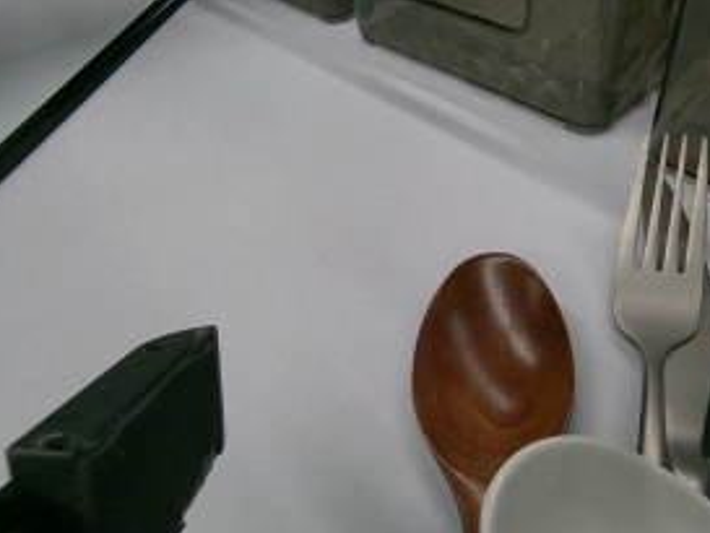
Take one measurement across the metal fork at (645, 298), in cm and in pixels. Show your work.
True size ≈ 2.3 cm
Edges: (615, 295), (700, 305)
Size in pixels = √((700 − 615)² + (305 − 295)²) = 86 px
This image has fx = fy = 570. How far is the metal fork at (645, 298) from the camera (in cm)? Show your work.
Distance from the camera = focal length × true size / size in pixels = 570 × 2.3 / 86 = 15.2 cm
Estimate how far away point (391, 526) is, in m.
0.13
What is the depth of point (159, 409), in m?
0.07
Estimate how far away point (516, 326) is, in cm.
14.5
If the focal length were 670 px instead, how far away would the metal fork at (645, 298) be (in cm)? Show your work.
Distance from the camera = focal length × true size / size in pixels = 670 × 2.3 / 86 = 17.9 cm
